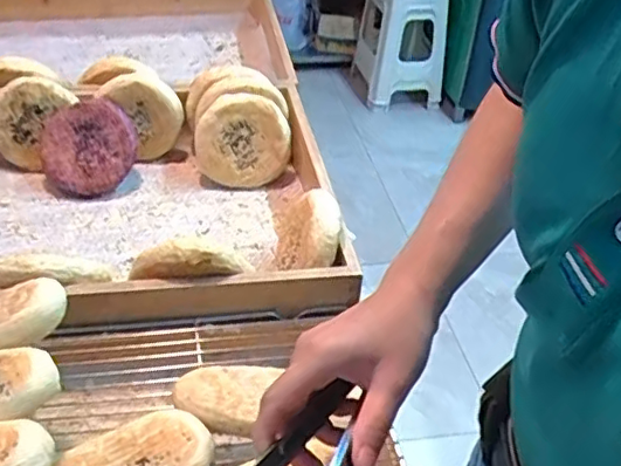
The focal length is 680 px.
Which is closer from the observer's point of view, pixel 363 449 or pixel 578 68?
pixel 578 68

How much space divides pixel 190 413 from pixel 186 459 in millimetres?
47

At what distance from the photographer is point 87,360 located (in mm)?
594

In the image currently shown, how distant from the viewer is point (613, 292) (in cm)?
24.9

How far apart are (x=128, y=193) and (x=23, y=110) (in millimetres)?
188

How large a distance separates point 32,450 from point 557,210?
1.084 ft

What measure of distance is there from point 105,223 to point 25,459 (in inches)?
17.17

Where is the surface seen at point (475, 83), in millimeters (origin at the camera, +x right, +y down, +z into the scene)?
(633, -574, 2657)

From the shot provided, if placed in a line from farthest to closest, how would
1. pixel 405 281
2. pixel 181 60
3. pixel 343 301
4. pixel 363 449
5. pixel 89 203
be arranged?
pixel 181 60, pixel 89 203, pixel 343 301, pixel 405 281, pixel 363 449

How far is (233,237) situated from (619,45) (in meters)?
0.581

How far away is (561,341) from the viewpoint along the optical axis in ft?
0.901

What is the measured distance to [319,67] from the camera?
2724 mm

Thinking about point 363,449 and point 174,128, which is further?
point 174,128

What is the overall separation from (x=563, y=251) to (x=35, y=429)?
33.6 cm

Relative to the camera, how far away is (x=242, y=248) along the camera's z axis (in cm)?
77.8

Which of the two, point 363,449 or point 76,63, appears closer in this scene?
point 363,449

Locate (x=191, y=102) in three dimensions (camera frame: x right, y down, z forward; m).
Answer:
(-0.155, -0.169, 0.879)

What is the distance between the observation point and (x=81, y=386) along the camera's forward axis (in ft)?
1.874

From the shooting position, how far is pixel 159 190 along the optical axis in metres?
0.871

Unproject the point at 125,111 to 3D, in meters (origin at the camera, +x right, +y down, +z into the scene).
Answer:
(-0.233, -0.153, 0.849)

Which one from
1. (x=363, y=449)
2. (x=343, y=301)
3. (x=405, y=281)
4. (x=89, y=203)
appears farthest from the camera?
(x=89, y=203)

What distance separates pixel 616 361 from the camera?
0.245 meters

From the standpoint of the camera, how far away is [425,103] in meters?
2.868
